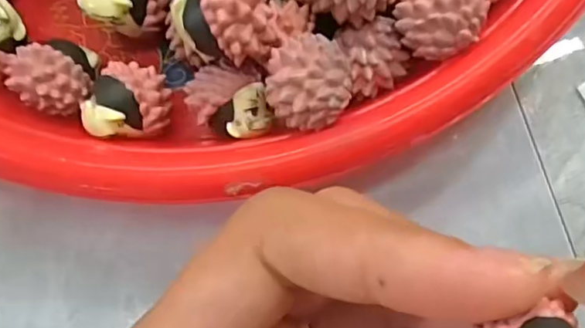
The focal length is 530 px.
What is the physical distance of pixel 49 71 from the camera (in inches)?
5.14

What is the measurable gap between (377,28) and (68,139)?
3.02 inches

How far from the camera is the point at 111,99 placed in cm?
12.9

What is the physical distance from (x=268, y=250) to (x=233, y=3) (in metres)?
0.055

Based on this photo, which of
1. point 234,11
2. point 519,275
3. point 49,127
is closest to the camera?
point 519,275

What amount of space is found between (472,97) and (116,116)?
0.082 meters

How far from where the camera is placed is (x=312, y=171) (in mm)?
115

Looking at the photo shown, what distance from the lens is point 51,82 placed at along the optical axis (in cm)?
13.1

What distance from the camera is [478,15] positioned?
115 millimetres

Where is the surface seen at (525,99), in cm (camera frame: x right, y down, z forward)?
(6.3, -1.7, 14.2)

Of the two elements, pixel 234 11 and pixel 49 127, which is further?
pixel 49 127

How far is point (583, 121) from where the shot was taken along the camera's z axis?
140mm

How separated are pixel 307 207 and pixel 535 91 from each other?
0.089m

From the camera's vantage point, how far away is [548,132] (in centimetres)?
14.0

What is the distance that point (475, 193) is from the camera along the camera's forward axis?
140 millimetres

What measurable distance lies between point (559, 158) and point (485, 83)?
0.134 ft

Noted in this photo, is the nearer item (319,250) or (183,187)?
(319,250)

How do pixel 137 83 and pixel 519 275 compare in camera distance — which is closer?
pixel 519 275

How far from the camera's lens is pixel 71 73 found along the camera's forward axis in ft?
0.437

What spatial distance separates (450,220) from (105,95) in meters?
0.092

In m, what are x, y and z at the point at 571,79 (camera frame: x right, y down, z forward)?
(0.075, -0.023, 0.141)

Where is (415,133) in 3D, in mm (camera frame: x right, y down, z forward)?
(27, -7, 117)

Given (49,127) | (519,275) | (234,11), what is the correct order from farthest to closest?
(49,127) > (234,11) > (519,275)
